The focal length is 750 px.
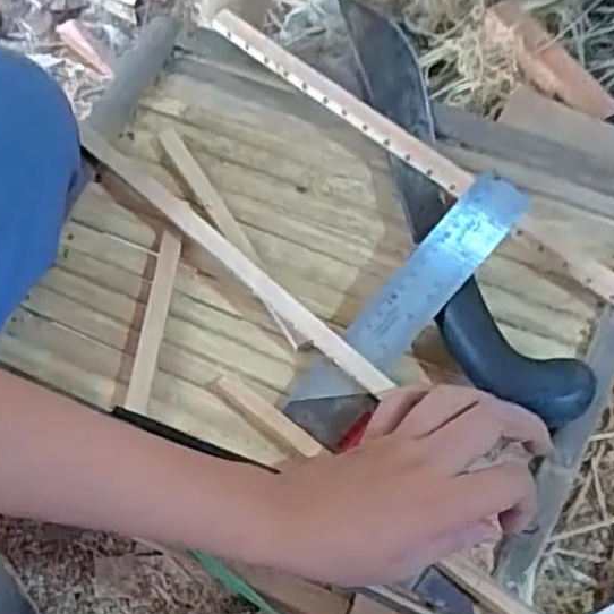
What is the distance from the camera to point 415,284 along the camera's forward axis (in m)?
0.501

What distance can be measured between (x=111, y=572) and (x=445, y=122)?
52.4 centimetres

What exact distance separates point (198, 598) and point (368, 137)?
476 millimetres

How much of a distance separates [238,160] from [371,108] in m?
0.096

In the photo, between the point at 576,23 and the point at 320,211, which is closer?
the point at 320,211

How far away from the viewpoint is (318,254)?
1.777ft

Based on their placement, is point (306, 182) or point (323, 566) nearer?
point (323, 566)

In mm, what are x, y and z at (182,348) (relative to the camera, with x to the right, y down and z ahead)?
(-84, 29, 500)

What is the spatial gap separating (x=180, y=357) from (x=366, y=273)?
138 mm

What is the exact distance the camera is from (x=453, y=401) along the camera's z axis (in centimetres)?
43.4

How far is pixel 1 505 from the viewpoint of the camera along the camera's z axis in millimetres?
353

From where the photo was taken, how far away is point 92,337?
498 mm

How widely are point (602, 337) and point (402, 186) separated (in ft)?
0.539

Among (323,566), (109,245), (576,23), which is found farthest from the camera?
(576,23)

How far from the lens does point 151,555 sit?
762mm

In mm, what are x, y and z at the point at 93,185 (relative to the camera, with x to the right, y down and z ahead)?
(-158, -86, 555)

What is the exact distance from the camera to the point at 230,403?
19.08 inches

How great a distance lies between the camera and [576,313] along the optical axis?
537 millimetres

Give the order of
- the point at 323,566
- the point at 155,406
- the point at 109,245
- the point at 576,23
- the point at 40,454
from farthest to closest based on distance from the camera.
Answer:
the point at 576,23
the point at 109,245
the point at 155,406
the point at 323,566
the point at 40,454

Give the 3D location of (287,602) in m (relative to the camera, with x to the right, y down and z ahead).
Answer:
(-0.018, 0.294, 0.715)

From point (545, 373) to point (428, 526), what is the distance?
0.135m

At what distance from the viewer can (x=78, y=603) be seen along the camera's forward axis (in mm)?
726

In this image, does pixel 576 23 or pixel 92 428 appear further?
pixel 576 23
